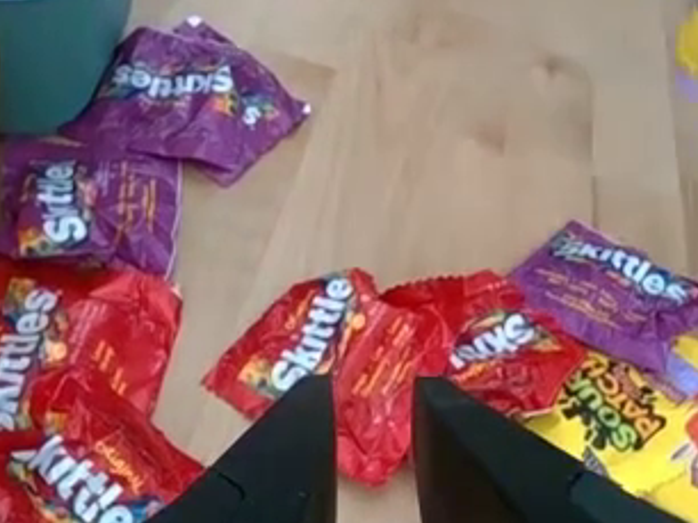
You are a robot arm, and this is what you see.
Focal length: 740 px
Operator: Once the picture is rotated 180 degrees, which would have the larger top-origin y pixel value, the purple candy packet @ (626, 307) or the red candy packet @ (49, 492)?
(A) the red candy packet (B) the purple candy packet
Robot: B
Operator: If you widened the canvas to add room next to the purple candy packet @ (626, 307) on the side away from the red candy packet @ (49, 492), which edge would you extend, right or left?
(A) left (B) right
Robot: B
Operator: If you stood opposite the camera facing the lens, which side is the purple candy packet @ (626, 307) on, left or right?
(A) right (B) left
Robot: B
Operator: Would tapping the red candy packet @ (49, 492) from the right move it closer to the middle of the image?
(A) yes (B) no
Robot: B
